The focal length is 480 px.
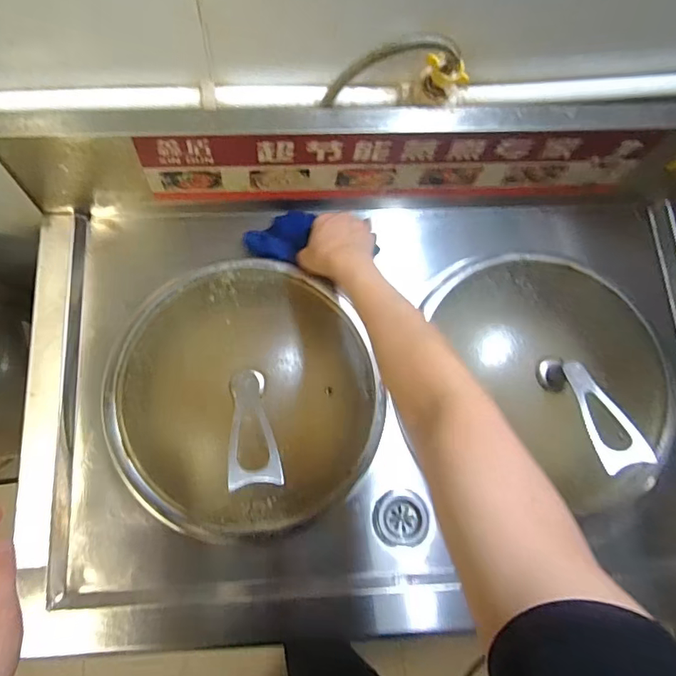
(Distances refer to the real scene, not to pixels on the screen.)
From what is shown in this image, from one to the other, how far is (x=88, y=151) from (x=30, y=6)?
0.295m

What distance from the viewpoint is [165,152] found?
50.0 centimetres

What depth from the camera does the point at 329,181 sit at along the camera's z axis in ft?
1.895

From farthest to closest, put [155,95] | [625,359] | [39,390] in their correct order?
[625,359] > [39,390] > [155,95]

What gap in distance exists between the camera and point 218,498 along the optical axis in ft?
1.751

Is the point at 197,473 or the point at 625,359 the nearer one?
the point at 197,473

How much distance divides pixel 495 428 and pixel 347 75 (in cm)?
36.4

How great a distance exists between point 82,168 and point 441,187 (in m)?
0.437

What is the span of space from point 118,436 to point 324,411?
238 mm

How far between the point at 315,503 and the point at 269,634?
43.5cm

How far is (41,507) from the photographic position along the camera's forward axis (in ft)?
1.731

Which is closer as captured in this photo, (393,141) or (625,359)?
(393,141)

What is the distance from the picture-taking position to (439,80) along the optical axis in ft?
1.608

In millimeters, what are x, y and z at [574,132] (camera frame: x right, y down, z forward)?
(258, -230, 551)

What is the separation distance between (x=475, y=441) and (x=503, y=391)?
0.284 meters

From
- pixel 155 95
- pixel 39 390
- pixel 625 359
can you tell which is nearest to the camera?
pixel 155 95

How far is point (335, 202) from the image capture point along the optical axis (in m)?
0.656

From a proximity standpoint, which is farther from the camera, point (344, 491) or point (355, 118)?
point (344, 491)

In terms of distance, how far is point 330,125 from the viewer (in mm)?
506

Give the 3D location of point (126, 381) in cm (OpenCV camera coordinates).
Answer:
(-25.2, 5.0, 54.4)

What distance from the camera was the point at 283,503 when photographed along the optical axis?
0.543 m

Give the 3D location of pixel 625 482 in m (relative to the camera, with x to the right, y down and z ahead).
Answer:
(0.326, 0.164, 0.600)

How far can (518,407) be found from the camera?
59.2cm
